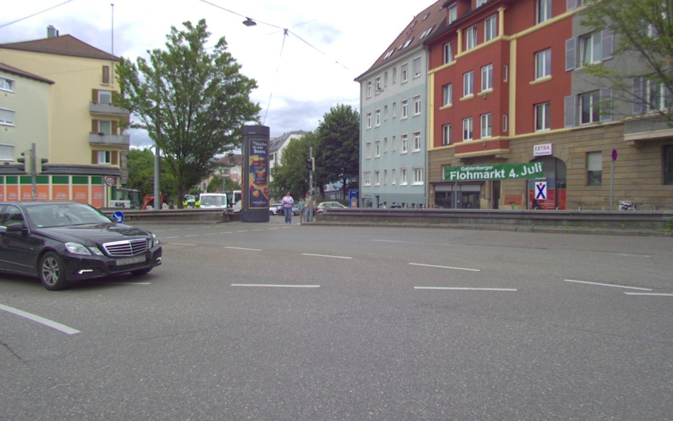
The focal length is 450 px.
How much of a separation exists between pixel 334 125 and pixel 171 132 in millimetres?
33301

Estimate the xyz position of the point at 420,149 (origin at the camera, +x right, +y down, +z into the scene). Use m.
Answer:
(7.51, -5.35, 40.56)

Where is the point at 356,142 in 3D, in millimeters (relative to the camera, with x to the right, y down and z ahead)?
(2522, -8182, 55700)

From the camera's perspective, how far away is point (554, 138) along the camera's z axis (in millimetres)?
27188

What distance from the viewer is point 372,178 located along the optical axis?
49651 millimetres

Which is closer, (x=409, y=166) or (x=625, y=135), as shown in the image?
(x=625, y=135)

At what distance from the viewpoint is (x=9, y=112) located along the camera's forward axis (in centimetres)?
3823

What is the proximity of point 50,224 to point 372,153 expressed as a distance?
4253cm

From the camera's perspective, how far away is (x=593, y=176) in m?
25.6

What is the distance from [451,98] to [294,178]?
120 feet

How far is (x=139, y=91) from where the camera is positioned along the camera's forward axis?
2291cm

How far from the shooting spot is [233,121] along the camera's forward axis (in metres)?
27.0

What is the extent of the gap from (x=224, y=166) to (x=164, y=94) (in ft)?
16.5

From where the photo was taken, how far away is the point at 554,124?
89.3 ft

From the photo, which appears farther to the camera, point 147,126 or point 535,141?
point 535,141

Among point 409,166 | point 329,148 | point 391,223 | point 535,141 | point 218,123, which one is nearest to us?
point 391,223

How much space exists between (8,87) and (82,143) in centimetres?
733

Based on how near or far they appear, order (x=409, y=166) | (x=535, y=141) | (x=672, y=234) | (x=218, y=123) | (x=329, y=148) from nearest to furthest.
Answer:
(x=672, y=234)
(x=218, y=123)
(x=535, y=141)
(x=409, y=166)
(x=329, y=148)

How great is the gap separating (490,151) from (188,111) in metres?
19.9

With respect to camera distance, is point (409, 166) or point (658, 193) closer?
point (658, 193)

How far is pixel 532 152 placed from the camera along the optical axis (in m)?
28.9

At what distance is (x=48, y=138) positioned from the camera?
4200 centimetres

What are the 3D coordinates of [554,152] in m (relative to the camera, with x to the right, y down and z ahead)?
(13.11, -3.37, 27.26)
